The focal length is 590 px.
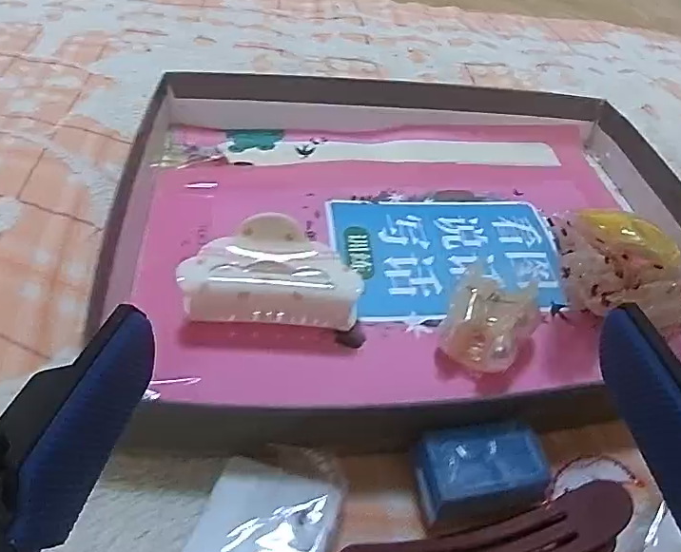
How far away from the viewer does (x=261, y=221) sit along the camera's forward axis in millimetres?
244

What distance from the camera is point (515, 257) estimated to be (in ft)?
0.96

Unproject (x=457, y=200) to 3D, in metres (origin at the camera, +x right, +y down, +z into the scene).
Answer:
(0.066, -0.042, 0.326)

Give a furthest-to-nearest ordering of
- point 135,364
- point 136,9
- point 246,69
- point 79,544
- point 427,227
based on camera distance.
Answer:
point 136,9 > point 246,69 > point 427,227 > point 79,544 > point 135,364

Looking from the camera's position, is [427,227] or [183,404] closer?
[183,404]

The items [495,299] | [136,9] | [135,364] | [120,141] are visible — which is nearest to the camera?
[135,364]

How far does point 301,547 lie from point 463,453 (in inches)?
2.44

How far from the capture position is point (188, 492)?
7.48 inches

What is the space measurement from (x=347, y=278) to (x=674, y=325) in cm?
14.3

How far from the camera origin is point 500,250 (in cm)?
29.5

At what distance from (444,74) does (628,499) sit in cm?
35.3

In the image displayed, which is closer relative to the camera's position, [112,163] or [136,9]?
[112,163]

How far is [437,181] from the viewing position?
336 mm

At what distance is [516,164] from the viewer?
0.36 meters

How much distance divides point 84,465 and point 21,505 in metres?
0.02

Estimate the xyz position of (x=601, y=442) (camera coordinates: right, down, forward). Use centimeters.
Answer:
(10.5, 7.3, 22.0)

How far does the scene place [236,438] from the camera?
193mm

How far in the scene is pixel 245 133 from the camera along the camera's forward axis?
35.0 cm

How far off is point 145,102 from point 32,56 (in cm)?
12.8

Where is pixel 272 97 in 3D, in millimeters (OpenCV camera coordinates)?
(-42, -107, 343)

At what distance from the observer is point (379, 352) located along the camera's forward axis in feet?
0.81

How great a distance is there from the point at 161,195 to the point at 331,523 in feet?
0.64

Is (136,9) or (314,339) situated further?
(136,9)
